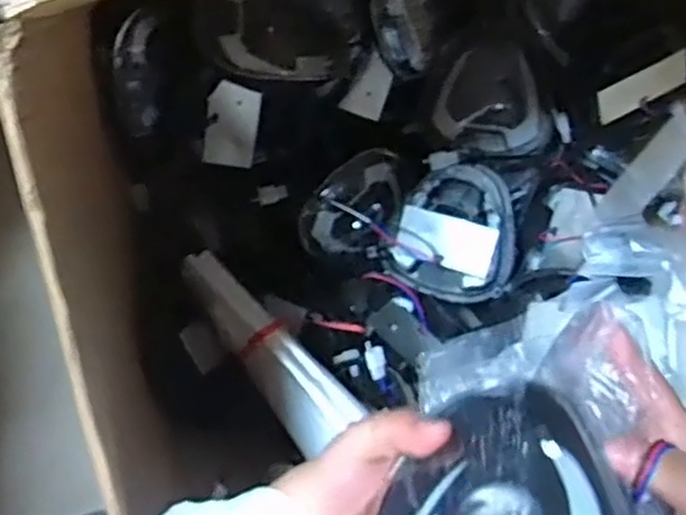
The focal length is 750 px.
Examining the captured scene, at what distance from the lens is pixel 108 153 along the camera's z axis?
73.8 cm

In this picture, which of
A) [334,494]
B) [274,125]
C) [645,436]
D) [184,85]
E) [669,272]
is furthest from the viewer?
[274,125]

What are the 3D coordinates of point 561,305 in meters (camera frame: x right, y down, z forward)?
(0.218, 0.048, 0.743)

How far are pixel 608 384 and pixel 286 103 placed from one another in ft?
1.774

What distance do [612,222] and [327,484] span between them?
1.571 feet

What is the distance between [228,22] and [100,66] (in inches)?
5.05

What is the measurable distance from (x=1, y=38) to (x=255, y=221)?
47.8cm

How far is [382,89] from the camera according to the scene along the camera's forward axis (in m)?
0.839

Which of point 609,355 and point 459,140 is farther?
point 459,140

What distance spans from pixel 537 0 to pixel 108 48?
42.4 cm

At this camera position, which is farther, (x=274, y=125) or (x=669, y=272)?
(x=274, y=125)

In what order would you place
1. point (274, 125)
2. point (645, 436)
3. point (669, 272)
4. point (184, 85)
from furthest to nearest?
point (274, 125) → point (184, 85) → point (669, 272) → point (645, 436)

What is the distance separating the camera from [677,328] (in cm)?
62.5

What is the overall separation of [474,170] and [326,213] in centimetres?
16.3

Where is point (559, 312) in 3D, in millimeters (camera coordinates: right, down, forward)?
(216, 55, 742)

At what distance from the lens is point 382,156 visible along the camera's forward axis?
0.787m

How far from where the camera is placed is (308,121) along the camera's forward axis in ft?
2.649

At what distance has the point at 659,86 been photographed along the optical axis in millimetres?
718

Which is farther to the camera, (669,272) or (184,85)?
(184,85)

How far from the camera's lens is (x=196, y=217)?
0.768 meters

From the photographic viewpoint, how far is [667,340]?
0.628m

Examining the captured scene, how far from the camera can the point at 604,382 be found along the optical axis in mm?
345

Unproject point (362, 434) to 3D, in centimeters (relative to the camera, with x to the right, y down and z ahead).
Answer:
(1.0, 8.7, 37.2)
